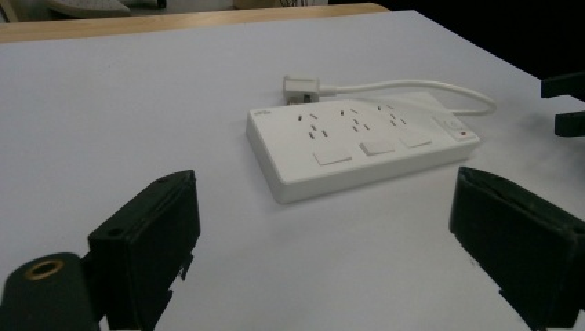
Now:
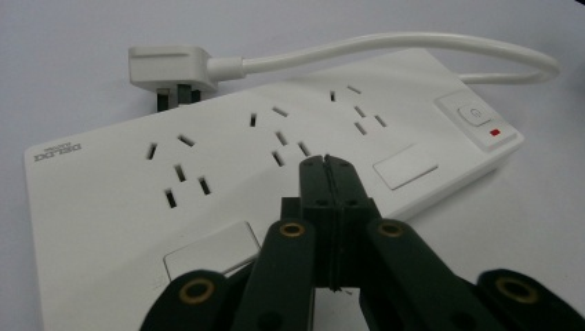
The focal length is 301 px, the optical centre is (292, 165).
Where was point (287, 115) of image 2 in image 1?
[357, 113]
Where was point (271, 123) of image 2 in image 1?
[350, 115]
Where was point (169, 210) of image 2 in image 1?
[311, 139]
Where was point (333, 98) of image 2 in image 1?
[379, 109]
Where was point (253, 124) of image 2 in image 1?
[342, 114]
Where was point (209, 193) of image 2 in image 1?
[326, 136]
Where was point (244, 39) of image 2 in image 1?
[325, 80]
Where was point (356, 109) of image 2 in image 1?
[391, 115]
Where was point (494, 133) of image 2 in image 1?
[463, 133]
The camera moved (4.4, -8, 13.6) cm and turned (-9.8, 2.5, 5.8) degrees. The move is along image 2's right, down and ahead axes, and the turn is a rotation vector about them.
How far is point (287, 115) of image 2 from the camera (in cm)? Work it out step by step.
Match in image 1: (357, 113)
Lens distortion: small
With the camera's turn undone = (357, 113) rotated by (9.8, -2.5, -5.8) degrees = (338, 53)
Shift in y = 53 - 115 = -62 px
Pixels from centre = 53 - 165 = -112 px
Depth = (focal length · move down - pixels from centre · move ahead) / shift = (301 · (-8) - (-112) · 13.6) / (-62) = (-2408 - (-1523.2)) / (-62) = -884.8 / (-62) = 14.3 cm
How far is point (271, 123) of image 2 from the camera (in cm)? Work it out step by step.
Match in image 1: (350, 115)
Lens distortion: small
With the camera's turn undone = (350, 115) rotated by (9.8, -2.5, -5.8) degrees = (331, 55)
Shift in y = 55 - 123 = -68 px
Pixels from centre = 55 - 165 = -110 px
Depth = (focal length · move down - pixels from centre · move ahead) / shift = (301 · (-8) - (-110) · 13.6) / (-68) = (-2408 - (-1496)) / (-68) = -912 / (-68) = 13.4 cm
